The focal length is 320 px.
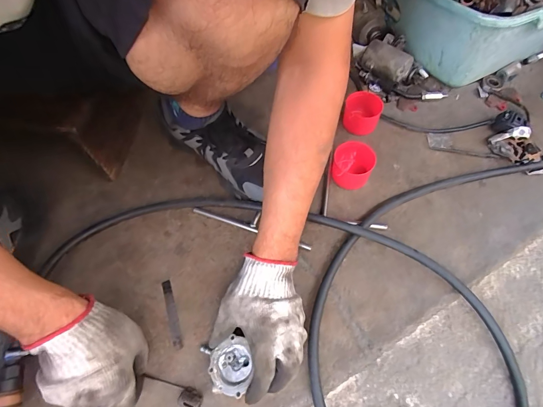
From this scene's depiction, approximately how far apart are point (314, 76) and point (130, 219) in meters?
0.368

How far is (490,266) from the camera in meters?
0.458

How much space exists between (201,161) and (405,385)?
465 millimetres

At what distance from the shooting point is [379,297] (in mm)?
439

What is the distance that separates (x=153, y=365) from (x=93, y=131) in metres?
0.354

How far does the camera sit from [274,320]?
36.2cm

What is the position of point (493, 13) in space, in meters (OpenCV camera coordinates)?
(0.373, -0.319, 0.505)

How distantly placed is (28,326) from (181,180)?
30.3 centimetres

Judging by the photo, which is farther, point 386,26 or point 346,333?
point 386,26

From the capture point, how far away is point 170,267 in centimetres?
47.7

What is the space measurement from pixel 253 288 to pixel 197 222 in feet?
0.594

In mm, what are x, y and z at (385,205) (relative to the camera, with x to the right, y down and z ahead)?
(180, 3, 487)

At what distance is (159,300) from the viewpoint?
0.454 metres

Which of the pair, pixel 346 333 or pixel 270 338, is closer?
pixel 270 338

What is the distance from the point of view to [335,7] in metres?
0.262

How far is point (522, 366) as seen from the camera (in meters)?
0.399

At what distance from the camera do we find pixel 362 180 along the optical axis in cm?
51.2

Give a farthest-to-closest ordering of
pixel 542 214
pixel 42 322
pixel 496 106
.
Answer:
pixel 496 106 > pixel 542 214 > pixel 42 322

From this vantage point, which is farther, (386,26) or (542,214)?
(386,26)

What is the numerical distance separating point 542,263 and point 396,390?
307 mm

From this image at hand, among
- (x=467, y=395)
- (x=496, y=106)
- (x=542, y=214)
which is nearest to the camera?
(x=467, y=395)

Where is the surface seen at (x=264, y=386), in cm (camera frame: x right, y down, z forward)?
(-0.6, 20.2, 34.9)

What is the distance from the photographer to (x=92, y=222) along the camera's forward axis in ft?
1.735
